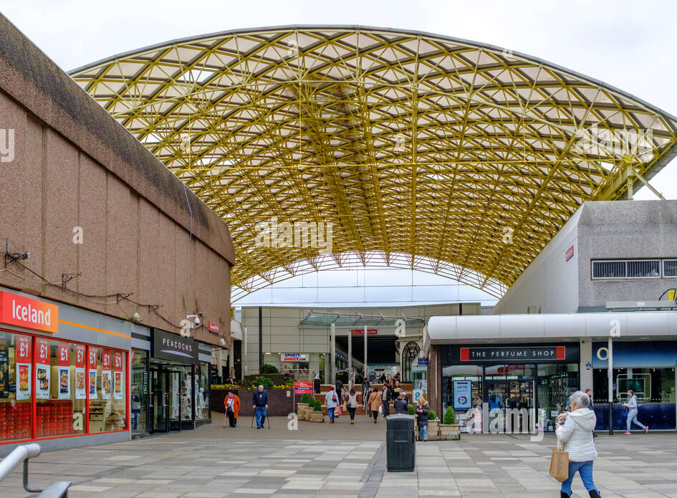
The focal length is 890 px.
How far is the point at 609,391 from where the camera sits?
28307 millimetres

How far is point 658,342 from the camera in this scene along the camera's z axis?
94.1 feet

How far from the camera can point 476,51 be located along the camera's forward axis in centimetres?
3544

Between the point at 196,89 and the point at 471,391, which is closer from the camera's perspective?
the point at 471,391

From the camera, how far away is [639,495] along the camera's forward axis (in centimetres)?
1192

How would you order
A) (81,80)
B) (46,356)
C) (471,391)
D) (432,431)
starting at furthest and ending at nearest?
(81,80) → (471,391) → (432,431) → (46,356)

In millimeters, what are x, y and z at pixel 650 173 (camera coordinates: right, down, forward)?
(13532, -3255, 39411)

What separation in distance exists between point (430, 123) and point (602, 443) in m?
25.2

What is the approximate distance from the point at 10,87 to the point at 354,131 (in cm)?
3068

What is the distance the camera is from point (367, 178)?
57.2m

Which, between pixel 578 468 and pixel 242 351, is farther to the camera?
pixel 242 351

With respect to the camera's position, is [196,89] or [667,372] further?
[196,89]

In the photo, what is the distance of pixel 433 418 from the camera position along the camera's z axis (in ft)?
81.8

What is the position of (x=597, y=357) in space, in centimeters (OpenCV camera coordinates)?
(828, 346, 2880)

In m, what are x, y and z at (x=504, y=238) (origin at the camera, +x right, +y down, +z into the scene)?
(12.85, -0.82, 69.65)

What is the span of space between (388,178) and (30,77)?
39577 millimetres

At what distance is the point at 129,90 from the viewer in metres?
37.3

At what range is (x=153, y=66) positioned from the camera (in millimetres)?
35785

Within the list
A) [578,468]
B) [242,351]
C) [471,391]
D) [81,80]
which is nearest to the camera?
[578,468]

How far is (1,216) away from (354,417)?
72.9ft

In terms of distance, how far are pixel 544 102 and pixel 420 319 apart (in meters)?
43.2

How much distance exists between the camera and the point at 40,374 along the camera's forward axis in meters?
18.5

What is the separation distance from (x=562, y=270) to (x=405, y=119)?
43.5 ft
